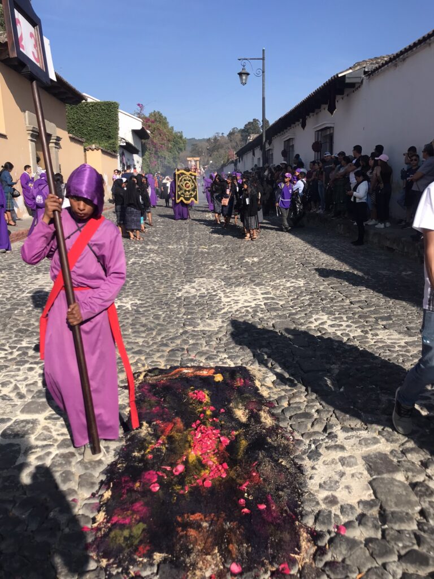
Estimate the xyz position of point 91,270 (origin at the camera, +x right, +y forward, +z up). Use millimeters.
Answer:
(-689, 2514, 104)

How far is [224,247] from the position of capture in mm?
10266

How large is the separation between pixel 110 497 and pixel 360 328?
324cm

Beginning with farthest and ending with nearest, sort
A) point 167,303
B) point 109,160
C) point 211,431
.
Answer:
point 109,160 > point 167,303 > point 211,431

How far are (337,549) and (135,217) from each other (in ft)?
33.6

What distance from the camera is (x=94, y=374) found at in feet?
8.59

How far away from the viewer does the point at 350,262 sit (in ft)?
27.5

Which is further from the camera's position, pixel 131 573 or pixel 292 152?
pixel 292 152

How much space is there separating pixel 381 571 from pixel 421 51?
10.9 meters

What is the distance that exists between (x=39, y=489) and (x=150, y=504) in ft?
2.00

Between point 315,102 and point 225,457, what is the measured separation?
1604cm

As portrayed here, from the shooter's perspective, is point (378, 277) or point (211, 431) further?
point (378, 277)

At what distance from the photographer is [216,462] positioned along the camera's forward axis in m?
2.67

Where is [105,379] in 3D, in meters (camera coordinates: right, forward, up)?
(-0.65, 2.68, -0.53)

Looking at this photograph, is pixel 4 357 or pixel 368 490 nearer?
pixel 368 490

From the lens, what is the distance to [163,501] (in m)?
2.34

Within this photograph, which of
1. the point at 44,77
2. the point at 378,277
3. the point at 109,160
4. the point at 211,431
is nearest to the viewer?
the point at 44,77

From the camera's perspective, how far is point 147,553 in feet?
6.66

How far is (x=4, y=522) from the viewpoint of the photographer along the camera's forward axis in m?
2.19

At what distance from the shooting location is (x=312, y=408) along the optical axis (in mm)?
3236

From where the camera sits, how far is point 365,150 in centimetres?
1329

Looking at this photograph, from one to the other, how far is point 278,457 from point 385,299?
377cm

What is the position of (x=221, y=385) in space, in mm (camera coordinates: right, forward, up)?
(38, 3592, -753)
